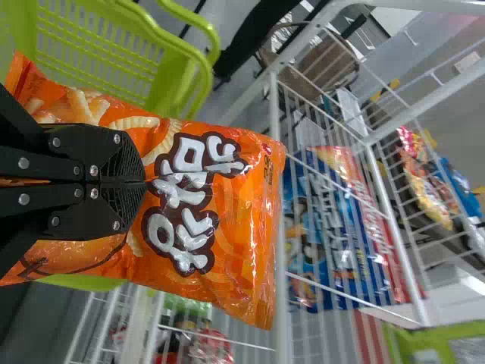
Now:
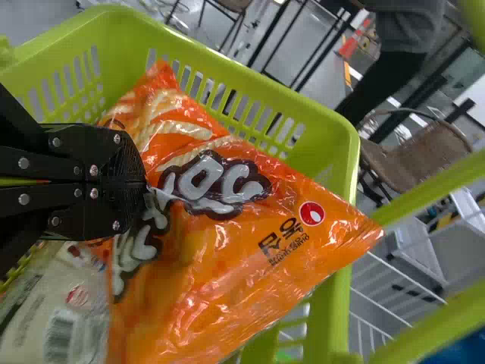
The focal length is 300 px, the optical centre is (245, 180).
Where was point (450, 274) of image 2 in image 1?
hidden
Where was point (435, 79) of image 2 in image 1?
out of view
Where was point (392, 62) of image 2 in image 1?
out of view
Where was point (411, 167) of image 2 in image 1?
[310, 78]
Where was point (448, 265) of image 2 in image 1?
hidden
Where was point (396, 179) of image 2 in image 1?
[296, 88]
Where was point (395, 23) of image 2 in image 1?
out of view
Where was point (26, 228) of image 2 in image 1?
on the gripper
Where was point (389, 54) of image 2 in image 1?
out of view
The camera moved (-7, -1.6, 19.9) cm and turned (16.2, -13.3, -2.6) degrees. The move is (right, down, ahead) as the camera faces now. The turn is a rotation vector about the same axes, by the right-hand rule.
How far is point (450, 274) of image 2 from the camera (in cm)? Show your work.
In image 1: hidden, so can't triangulate
Estimated depth ≈ 184.7 cm
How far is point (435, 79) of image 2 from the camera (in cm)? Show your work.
In image 1: out of view, so can't triangulate
Estimated depth ≈ 198.8 cm
